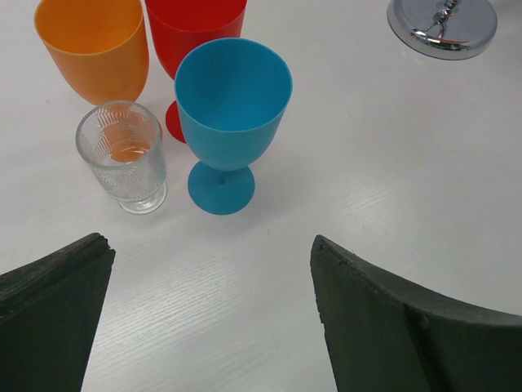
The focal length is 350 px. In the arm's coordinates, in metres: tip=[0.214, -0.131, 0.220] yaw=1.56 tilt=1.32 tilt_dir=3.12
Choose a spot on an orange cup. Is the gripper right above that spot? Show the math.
Orange cup: pixel (91, 30)
Where the gripper would land: (211, 308)
Gap right in the picture: about -0.106 m
Gap up in the picture: about 0.213 m
Picture right, in the arm's axes = (cos(yaw), sin(yaw)) = (cos(1.56), sin(1.56)) = (0.011, 1.000)
Picture up, in the arm's axes = (-sin(yaw), cos(yaw)) = (-1.000, 0.011)
Move = gap right * picture right + gap up * picture up = -0.106 * (0.011, 1.000) + 0.213 * (-1.000, 0.011) = (-0.214, -0.104) m
Target = tip + move = (0.214, -0.131) + (-0.214, -0.104) = (0.000, -0.235) m
Length of the move = sqrt((-0.214)^2 + (-0.104)^2) = 0.238 m
Lined up (within 0.02 m)? 0.238 >= 0.02, so no
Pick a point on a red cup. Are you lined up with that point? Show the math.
Red cup: pixel (190, 22)
Where the gripper would land: (211, 308)
Gap right in the picture: about -0.021 m
Gap up in the picture: about 0.219 m
Picture right, in the arm's axes = (cos(yaw), sin(yaw)) = (cos(1.56), sin(1.56)) = (0.011, 1.000)
Picture up, in the arm's axes = (-sin(yaw), cos(yaw)) = (-1.000, 0.011)
Move = gap right * picture right + gap up * picture up = -0.021 * (0.011, 1.000) + 0.219 * (-1.000, 0.011) = (-0.219, -0.019) m
Target = tip + move = (0.214, -0.131) + (-0.219, -0.019) = (-0.005, -0.150) m
Length of the move = sqrt((-0.219)^2 + (-0.019)^2) = 0.220 m
Lined up (within 0.02 m)? 0.220 >= 0.02, so no
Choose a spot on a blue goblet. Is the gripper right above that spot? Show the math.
Blue goblet: pixel (233, 79)
Where the gripper would land: (211, 308)
Gap right in the picture: about 0.016 m
Gap up in the picture: about 0.163 m
Picture right, in the arm's axes = (cos(yaw), sin(yaw)) = (cos(1.56), sin(1.56)) = (0.011, 1.000)
Picture up, in the arm's axes = (-sin(yaw), cos(yaw)) = (-1.000, 0.011)
Move = gap right * picture right + gap up * picture up = 0.016 * (0.011, 1.000) + 0.163 * (-1.000, 0.011) = (-0.163, 0.018) m
Target = tip + move = (0.214, -0.131) + (-0.163, 0.018) = (0.051, -0.113) m
Length of the move = sqrt((-0.163)^2 + 0.018^2) = 0.164 m
Lined up (within 0.02 m)? 0.164 >= 0.02, so no
